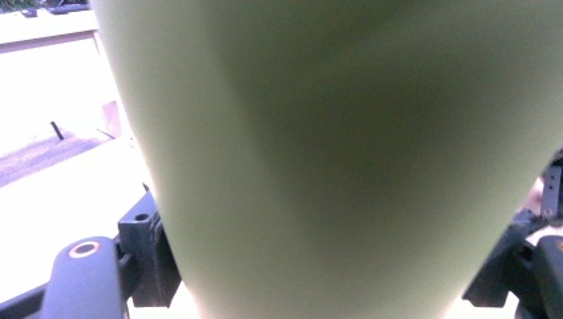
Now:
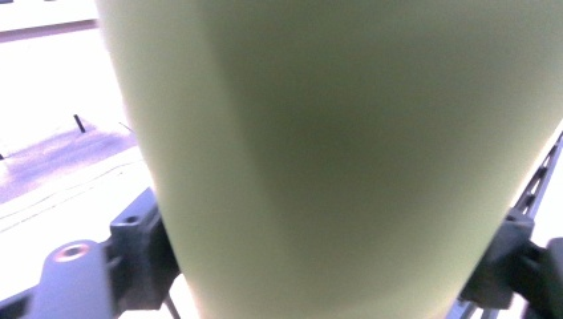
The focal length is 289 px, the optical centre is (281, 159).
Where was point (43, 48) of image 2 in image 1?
[25, 59]
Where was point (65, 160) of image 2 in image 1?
[46, 164]
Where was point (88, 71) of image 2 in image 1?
[68, 79]
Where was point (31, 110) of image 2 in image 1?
[14, 117]
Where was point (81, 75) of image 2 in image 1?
[61, 83]
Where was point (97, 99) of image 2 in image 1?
[77, 104]
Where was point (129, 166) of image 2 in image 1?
[112, 168]
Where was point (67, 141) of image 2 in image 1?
[45, 148]
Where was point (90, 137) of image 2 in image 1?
[69, 143]
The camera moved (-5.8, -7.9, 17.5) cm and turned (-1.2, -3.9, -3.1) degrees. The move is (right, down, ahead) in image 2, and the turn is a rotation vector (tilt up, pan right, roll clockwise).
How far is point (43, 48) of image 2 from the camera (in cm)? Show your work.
In image 1: (25, 59)
Lens distortion: small
With the camera's turn undone = (25, 59) rotated by (1.2, 3.9, 3.1) degrees = (62, 45)
Shift in x = 62 − 43 = 19 px
Pixels from centre = 62 − 281 = -219 px
Depth = (focal length × move right − pixels from centre × move ahead) ÷ shift = (289 × (-5.8) − (-219) × 17.5) ÷ 19 = (-1676.2 − (-3832.5)) ÷ 19 = 2156.3 ÷ 19 = 113.5 cm
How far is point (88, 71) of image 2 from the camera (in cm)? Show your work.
In image 1: (68, 79)
Lens distortion: small
With the camera's turn undone = (68, 79) rotated by (1.2, 3.9, 3.1) degrees = (100, 66)
Shift in x = 100 − 88 = 12 px
Pixels from centre = 100 − 281 = -181 px
Depth = (focal length × move right − pixels from centre × move ahead) ÷ shift = (289 × (-5.8) − (-181) × 17.5) ÷ 12 = (-1676.2 − (-3167.5)) ÷ 12 = 1491.3 ÷ 12 = 124.3 cm
